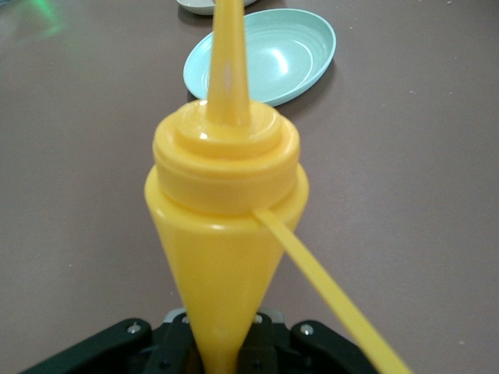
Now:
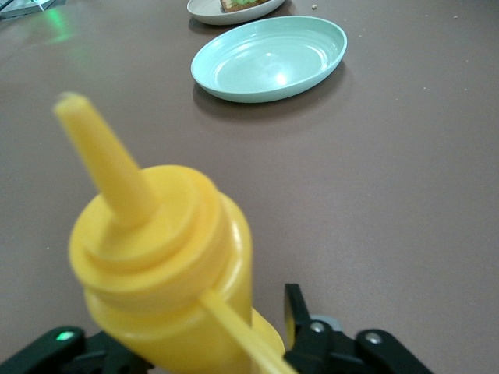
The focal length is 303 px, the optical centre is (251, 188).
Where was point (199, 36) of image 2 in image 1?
[189, 28]
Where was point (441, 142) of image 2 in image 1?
[422, 153]
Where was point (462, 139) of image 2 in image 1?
[442, 149]
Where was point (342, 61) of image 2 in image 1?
[333, 60]
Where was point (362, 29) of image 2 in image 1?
[353, 18]
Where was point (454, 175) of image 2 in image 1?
[431, 188]
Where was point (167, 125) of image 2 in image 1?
hidden
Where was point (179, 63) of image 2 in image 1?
[172, 62]
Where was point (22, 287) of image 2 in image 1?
[53, 300]
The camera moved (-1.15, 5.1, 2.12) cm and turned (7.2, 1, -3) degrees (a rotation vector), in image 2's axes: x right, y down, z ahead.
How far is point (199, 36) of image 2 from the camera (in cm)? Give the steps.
Match in image 1: (189, 28)
Lens distortion: small
Without the rotation = (189, 28) rotated by (-7.2, -1, 3) degrees = (194, 71)
Shift in y = 71 − 36 = 35 px
Pixels from centre = 71 − 188 = -117 px
Depth = (focal length × move down − pixels from centre × move ahead) / shift = (303 × 5.1 − (-117) × 2.12) / 35 = (1545.3 − (-248.04)) / 35 = 1793.34 / 35 = 51.2 cm
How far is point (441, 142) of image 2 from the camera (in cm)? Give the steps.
Match in image 1: (422, 153)
Lens distortion: small
Without the rotation = (422, 153) rotated by (-7.2, -1, 3) degrees = (415, 200)
Shift in y = 200 − 142 = 58 px
Pixels from centre = 200 − 188 = 12 px
Depth = (focal length × move down − pixels from centre × move ahead) / shift = (303 × 5.1 − 12 × 2.12) / 58 = (1545.3 − 25.44) / 58 = 1519.86 / 58 = 26.2 cm
